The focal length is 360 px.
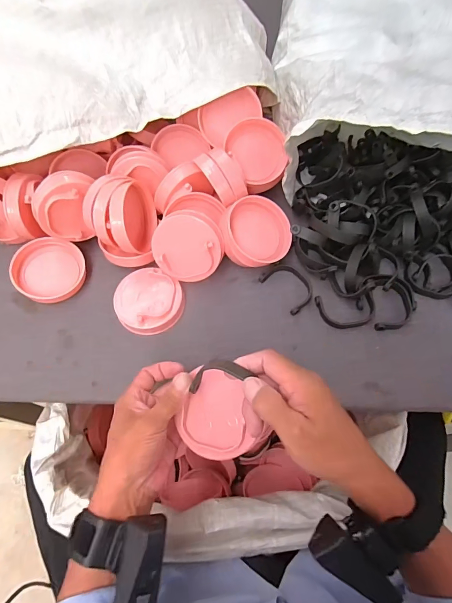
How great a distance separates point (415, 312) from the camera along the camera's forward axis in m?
0.489

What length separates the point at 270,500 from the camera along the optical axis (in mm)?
486

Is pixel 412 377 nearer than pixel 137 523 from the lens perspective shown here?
No

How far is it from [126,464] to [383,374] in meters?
0.338

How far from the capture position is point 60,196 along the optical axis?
1.522 ft

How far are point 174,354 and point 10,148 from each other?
0.349 meters

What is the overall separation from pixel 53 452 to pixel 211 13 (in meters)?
0.689

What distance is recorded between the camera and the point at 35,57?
50.8cm

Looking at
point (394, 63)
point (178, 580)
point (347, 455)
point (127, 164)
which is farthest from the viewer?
point (394, 63)

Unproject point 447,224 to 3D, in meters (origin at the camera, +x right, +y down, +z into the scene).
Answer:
(0.330, -0.114, 0.527)

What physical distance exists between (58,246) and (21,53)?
272mm

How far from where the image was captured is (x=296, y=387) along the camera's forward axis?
0.295 m

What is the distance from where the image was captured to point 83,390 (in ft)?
1.516

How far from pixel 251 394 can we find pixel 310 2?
30.05 inches

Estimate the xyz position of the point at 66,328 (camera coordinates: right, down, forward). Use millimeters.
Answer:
(-225, 37, 500)

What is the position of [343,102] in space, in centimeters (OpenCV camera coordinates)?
(15.7, -26.8, 47.8)

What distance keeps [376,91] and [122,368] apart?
51.7 cm

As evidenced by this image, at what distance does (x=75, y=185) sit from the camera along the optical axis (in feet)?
1.559

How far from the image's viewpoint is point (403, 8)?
2.100ft

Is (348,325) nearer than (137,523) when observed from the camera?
No

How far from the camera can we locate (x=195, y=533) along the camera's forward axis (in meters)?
0.436

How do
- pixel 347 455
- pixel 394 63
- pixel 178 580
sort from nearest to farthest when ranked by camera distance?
1. pixel 347 455
2. pixel 178 580
3. pixel 394 63

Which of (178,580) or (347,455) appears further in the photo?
(178,580)
